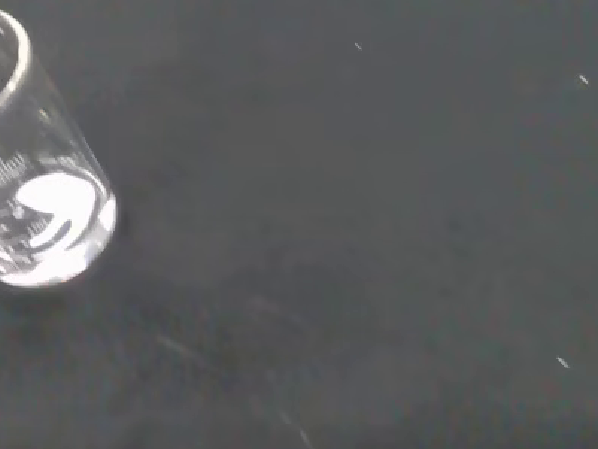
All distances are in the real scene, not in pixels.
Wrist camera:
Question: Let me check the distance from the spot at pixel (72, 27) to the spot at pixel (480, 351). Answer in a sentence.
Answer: I get 27.8 cm.

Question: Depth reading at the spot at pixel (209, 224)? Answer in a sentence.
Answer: I'd say 38.0 cm.

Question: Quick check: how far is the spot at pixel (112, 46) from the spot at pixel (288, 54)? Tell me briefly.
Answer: 9.5 cm

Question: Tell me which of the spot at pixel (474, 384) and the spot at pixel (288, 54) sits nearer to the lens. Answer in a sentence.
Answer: That's the spot at pixel (474, 384).

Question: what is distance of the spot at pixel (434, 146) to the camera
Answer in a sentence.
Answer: The depth is 38.4 cm.

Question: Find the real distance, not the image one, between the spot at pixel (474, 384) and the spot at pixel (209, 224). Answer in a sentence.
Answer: The distance is about 12.6 cm.

